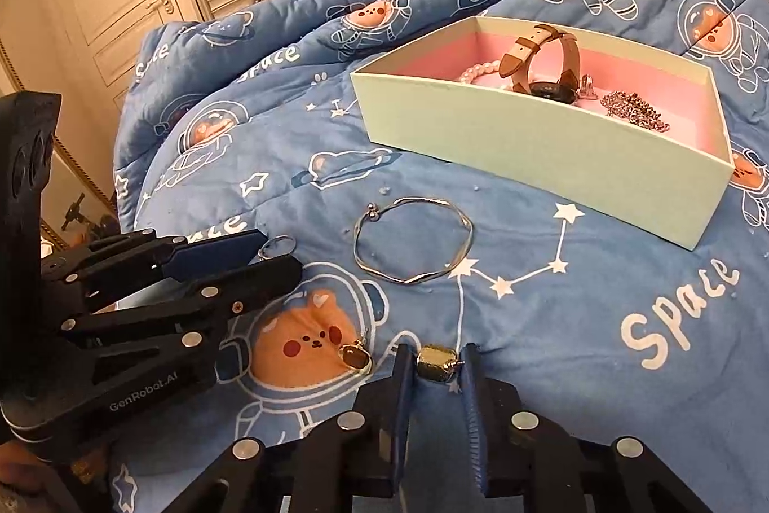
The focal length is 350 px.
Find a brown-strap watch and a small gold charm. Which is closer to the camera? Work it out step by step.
Brown-strap watch: at (518, 59), depth ≈ 17.8 cm
Small gold charm: at (436, 362), depth ≈ 11.2 cm
Comparison: 11.2 < 17.8
Closer to the camera: small gold charm
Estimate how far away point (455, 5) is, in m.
0.27
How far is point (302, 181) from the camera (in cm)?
19.1
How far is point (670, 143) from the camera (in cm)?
10.1
